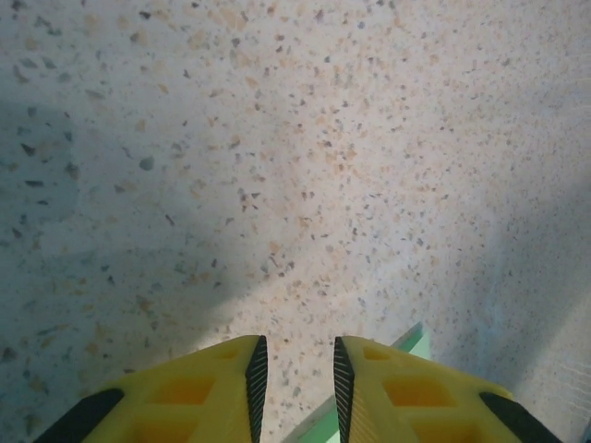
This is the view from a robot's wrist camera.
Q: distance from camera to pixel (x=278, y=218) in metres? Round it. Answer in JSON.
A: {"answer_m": 0.11}
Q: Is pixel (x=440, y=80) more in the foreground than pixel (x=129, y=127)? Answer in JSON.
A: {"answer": false}
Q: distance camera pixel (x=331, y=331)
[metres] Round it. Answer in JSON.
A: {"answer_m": 0.13}
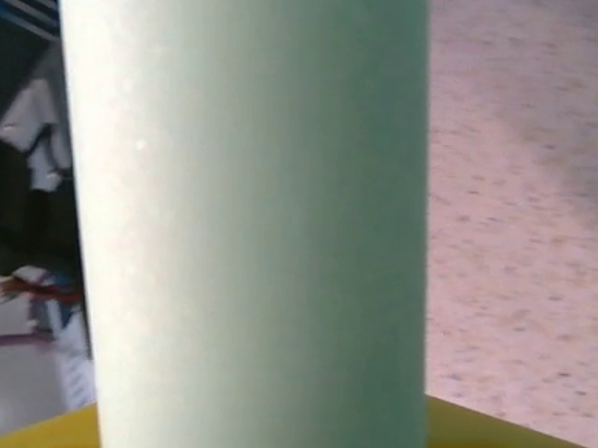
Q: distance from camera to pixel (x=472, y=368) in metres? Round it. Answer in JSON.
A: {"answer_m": 0.29}
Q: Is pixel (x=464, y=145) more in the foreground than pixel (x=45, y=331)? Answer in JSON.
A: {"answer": true}
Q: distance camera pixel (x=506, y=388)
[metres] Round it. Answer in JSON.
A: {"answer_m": 0.28}
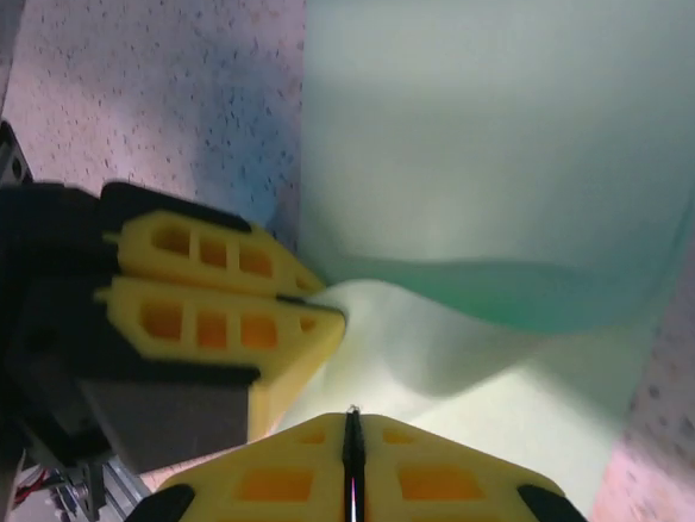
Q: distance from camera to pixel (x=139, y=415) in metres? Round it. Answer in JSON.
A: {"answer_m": 0.10}
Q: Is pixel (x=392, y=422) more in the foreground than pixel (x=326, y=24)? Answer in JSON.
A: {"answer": true}
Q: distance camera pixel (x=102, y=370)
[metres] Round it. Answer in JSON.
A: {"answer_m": 0.09}
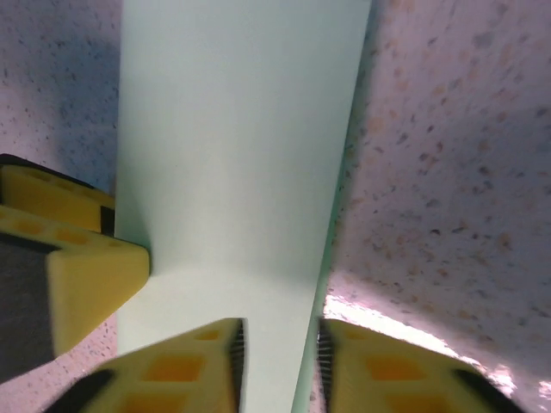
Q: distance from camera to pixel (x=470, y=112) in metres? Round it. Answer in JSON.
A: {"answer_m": 0.09}
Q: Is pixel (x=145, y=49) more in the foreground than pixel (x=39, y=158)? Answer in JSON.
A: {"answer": true}
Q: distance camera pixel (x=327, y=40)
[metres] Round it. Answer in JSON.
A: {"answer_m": 0.10}
